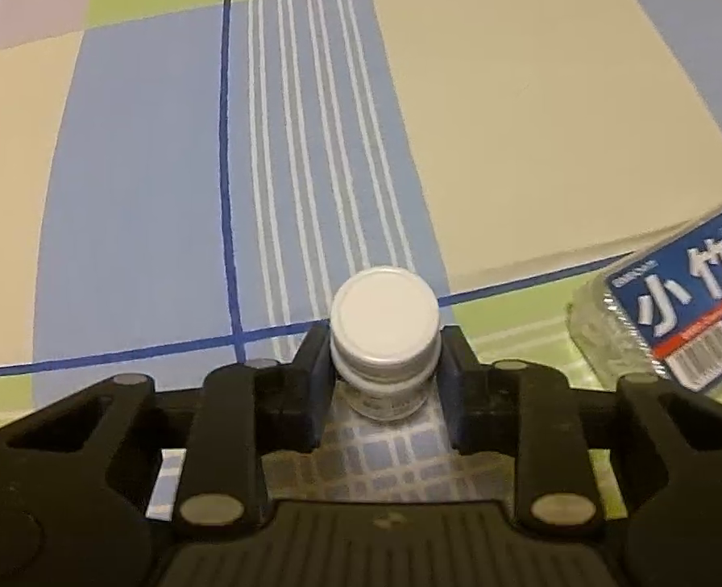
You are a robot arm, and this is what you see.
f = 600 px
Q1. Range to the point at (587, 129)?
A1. Depth: 22.4 cm.

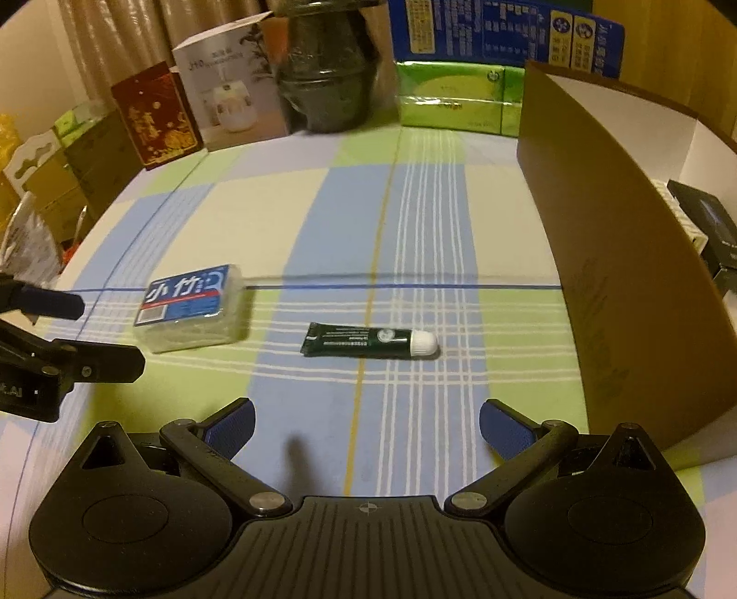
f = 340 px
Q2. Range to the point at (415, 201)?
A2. Depth: 29.1 cm.

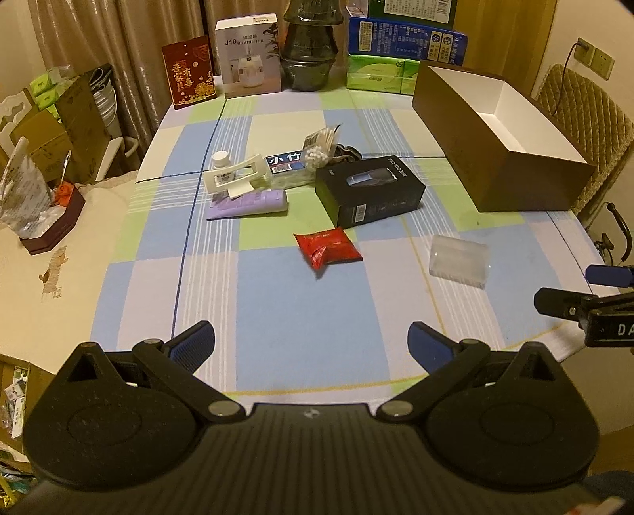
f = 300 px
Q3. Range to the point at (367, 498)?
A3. Depth: 3.6 cm.

